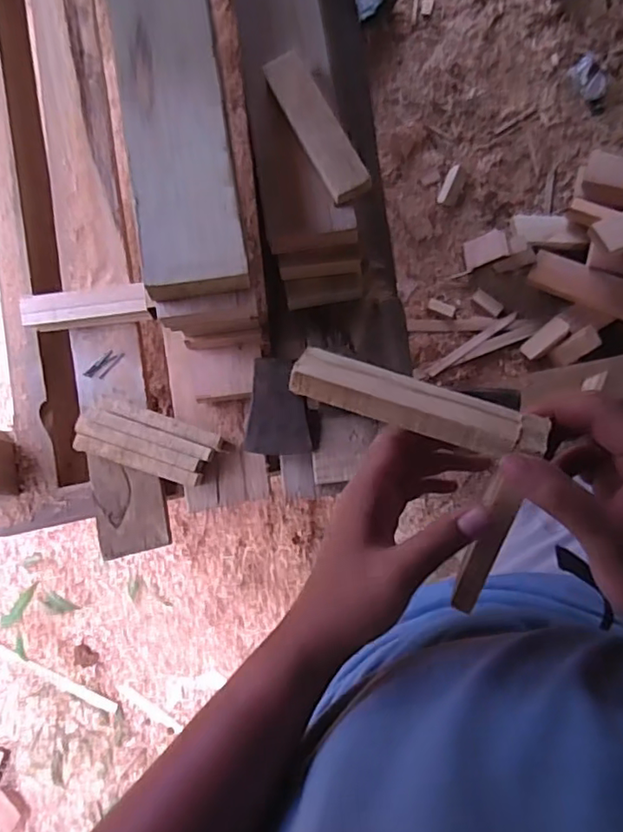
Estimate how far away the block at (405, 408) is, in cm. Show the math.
Edge pixels: (293, 368), (547, 446)
Physical size ≈ 15.2 cm
Apparent size = √((547 - 293)² + (446 - 368)²) = 266 px
Focal length ≈ 590 px
Distance from the camera = focal length · physical size / apparent size = 590 · 15.2 / 266 = 33.7 cm
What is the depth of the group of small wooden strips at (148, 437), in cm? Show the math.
Edge pixels: (78, 418), (209, 461)
Physical size ≈ 15.0 cm
Apparent size = √((209 - 78)² + (461 - 418)²) = 138 px
Distance from the camera = focal length · physical size / apparent size = 590 · 15.0 / 138 = 64.1 cm
